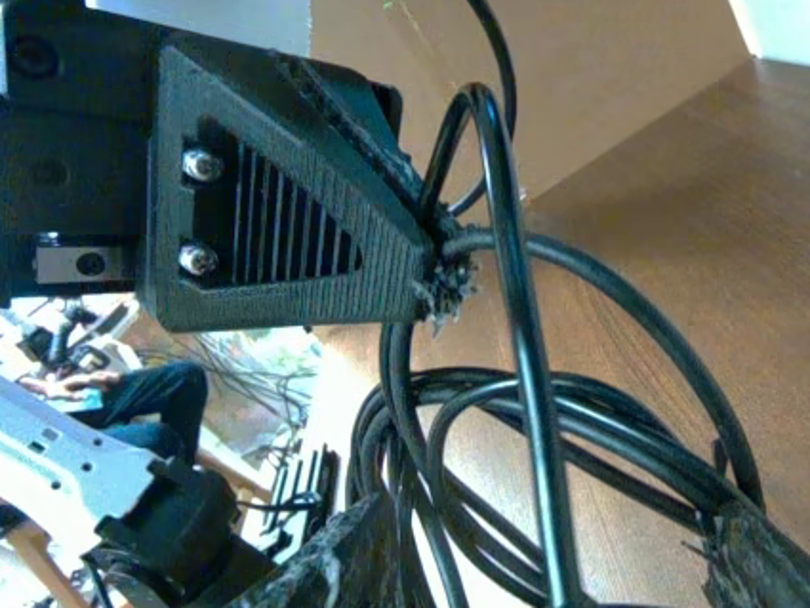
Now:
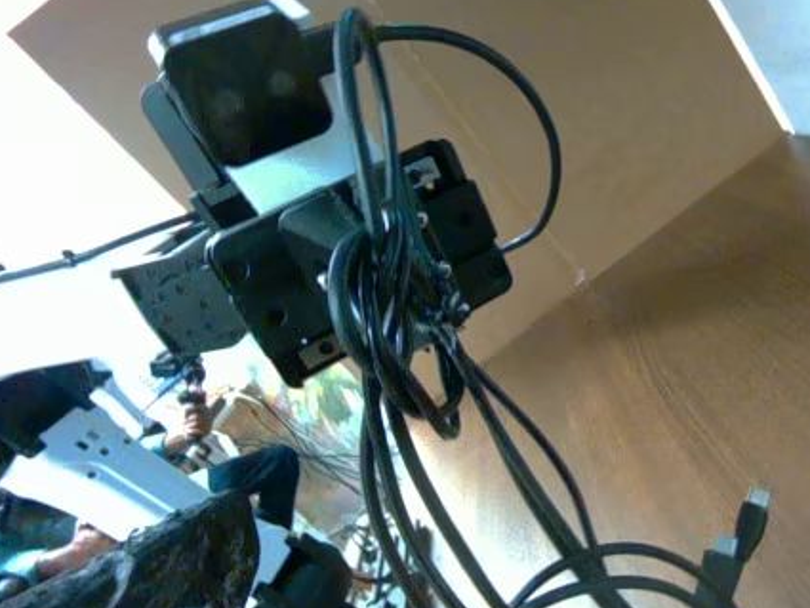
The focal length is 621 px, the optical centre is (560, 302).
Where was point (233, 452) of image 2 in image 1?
[135, 364]
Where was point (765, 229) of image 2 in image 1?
[724, 154]
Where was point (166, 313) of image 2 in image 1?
moved
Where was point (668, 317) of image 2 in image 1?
[614, 240]
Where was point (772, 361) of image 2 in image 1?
[725, 291]
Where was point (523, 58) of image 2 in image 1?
out of view
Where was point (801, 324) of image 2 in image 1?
[758, 254]
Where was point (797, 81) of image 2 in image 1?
out of view
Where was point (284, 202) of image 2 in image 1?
moved
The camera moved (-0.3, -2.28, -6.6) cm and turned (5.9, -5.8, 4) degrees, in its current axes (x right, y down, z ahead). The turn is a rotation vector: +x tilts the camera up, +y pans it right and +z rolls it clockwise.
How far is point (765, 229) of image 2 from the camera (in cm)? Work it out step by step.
Match in image 1: (724, 154)
Lens distortion: small
Without the rotation = (724, 154) rotated by (-5.9, 5.8, -4) degrees = (780, 203)
Disparity in y = 203 - 229 = -26 px
Pixels from centre = 203 - 302 = -99 px
Depth = (focal length × move down - pixels from centre × move ahead) / disparity = (621 × (-2.28) - (-99) × (-6.6)) / (-26) = (-1415.88 - 653.4) / (-26) = -2069.28 / (-26) = 79.6 cm
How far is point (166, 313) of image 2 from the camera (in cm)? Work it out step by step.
Match in image 1: it moved, so can't triangulate
Estimated depth ≈ 31.9 cm
